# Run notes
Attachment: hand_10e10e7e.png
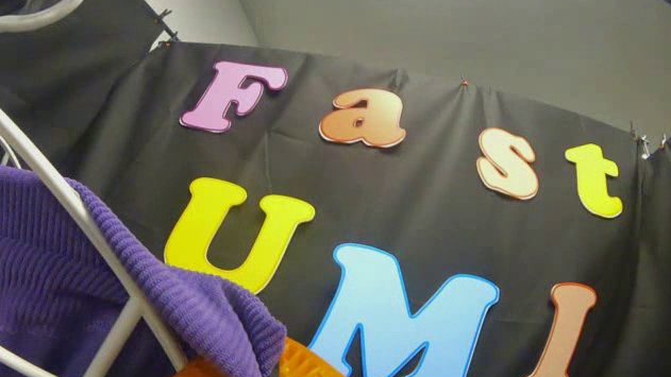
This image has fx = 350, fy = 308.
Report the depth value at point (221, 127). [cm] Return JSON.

{"estimate_cm": 94.6}

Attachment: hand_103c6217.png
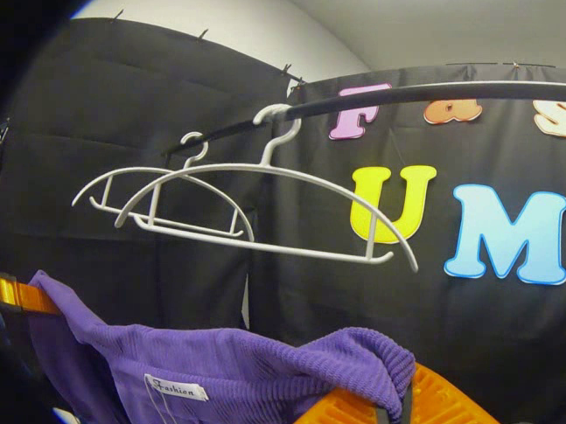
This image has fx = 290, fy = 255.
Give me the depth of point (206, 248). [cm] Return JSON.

{"estimate_cm": 120.8}

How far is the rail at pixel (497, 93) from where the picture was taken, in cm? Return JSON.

{"estimate_cm": 16.3}

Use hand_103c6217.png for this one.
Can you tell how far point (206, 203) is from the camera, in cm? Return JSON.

{"estimate_cm": 123.6}

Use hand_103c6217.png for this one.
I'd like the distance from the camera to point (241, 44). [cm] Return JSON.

{"estimate_cm": 149.4}

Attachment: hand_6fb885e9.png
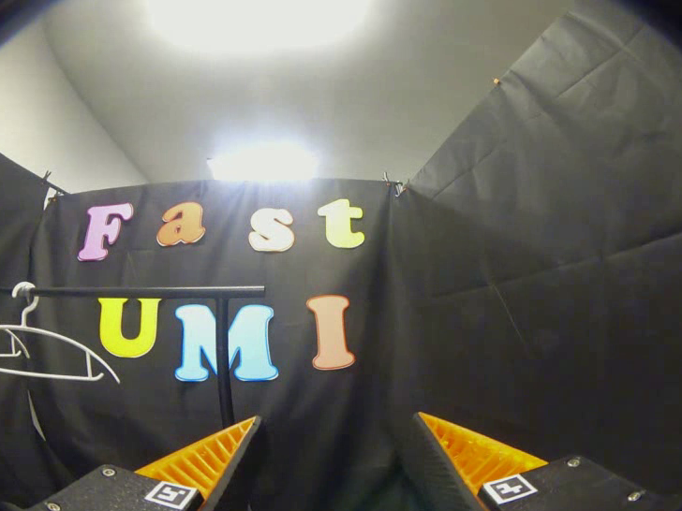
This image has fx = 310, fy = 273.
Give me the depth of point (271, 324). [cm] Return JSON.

{"estimate_cm": 103.5}

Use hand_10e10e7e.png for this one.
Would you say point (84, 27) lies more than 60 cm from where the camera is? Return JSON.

{"estimate": true}

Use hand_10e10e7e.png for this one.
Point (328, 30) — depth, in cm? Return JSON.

{"estimate_cm": 241.5}

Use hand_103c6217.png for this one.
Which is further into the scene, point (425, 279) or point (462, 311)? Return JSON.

{"estimate": "point (425, 279)"}

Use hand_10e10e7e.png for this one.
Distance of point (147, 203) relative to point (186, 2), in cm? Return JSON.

{"estimate_cm": 151.9}

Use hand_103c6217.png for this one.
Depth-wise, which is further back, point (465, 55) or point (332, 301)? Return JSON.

{"estimate": "point (465, 55)"}

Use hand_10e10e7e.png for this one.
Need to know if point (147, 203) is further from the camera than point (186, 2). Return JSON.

{"estimate": false}

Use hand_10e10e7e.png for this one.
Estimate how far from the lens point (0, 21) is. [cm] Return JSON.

{"estimate_cm": 7.8}

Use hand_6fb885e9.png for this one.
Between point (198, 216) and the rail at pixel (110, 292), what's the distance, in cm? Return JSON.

{"estimate_cm": 95.1}

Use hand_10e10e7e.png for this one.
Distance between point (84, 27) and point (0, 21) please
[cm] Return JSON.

{"estimate_cm": 117.3}

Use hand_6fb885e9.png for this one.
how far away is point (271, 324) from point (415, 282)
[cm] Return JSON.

{"estimate_cm": 54.8}

